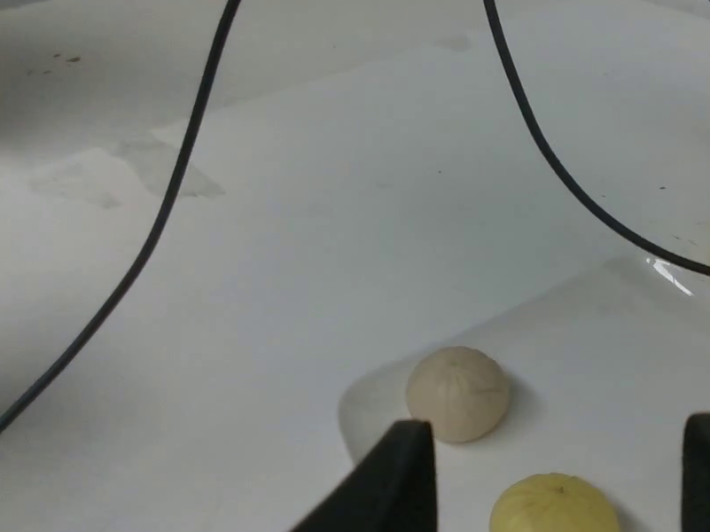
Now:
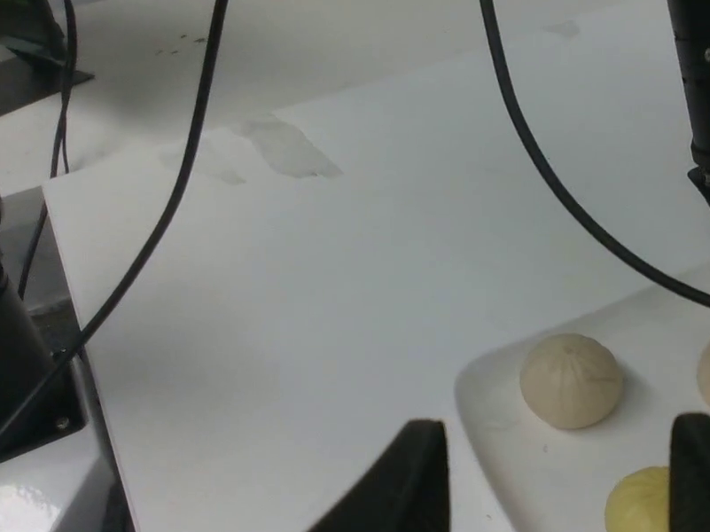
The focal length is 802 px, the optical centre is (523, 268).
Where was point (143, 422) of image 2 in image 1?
[3, 463]
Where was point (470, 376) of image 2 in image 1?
[356, 395]
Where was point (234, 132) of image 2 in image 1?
[108, 153]
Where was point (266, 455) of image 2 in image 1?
[137, 490]
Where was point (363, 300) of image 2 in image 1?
[245, 322]
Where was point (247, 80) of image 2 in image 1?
[125, 99]
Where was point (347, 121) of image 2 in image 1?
[231, 138]
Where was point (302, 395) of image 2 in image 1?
[178, 424]
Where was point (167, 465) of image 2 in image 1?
[30, 507]
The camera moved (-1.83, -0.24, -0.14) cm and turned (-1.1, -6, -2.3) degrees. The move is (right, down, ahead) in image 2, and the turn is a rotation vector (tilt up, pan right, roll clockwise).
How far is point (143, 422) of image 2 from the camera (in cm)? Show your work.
In image 1: (3, 463)
Lens distortion: small
Corrected for the turn = (3, 463) rotated by (1.1, 6, 2.3) degrees = (110, 418)
Parallax in x = 110 - 143 = -33 px
Pixels from centre = 110 - 523 = -413 px
Depth = (focal length * move right - pixels from centre * move ahead) / parallax = (802 * (-1.83) - (-413) * (-0.14)) / (-33) = (-1467.66 - 57.82) / (-33) = -1525.48 / (-33) = 46.2 cm
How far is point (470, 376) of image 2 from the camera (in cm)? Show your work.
In image 1: (356, 395)
Lens distortion: small
Corrected for the turn = (356, 395) rotated by (1.1, 6, 2.3) degrees = (438, 372)
Parallax in x = 438 - 470 = -32 px
Pixels from centre = 438 - 523 = -85 px
Depth = (focal length * move right - pixels from centre * move ahead) / parallax = (802 * (-1.83) - (-85) * (-0.14)) / (-32) = (-1467.66 - 11.9) / (-32) = -1479.56 / (-32) = 46.2 cm
